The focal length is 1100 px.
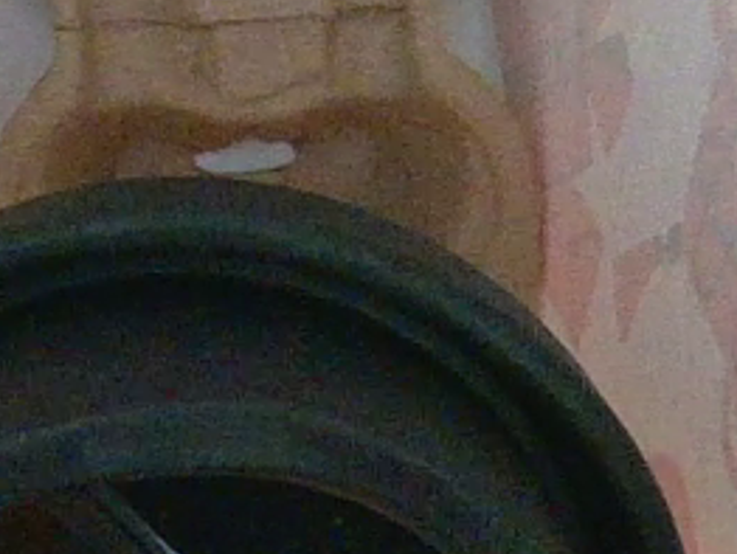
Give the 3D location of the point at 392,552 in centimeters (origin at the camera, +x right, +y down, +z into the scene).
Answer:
(0.1, 1.9, 7.7)

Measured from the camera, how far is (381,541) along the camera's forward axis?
7.7cm

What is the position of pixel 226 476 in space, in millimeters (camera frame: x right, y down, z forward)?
(-9, 13, 69)

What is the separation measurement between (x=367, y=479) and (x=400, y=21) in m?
0.150

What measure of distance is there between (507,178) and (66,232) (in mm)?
152

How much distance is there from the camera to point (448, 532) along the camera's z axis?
2.84 inches

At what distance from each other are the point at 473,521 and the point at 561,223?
14.4cm

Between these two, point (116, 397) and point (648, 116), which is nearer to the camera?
point (116, 397)

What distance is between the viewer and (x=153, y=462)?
0.067 m

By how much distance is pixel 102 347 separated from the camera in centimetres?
7.5

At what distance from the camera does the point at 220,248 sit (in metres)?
0.081

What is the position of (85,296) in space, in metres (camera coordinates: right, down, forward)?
(-0.021, 0.002, 0.081)

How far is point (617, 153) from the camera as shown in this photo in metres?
0.181

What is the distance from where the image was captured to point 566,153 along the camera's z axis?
0.206 meters

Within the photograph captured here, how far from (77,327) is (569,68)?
0.462 feet

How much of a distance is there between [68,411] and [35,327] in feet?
0.043

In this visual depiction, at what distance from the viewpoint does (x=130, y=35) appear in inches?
7.92

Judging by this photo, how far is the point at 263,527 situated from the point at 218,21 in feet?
0.471

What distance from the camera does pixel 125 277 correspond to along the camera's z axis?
82 mm
